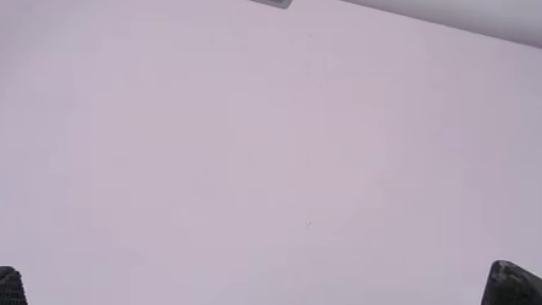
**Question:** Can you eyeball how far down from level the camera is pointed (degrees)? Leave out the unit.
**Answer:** 59

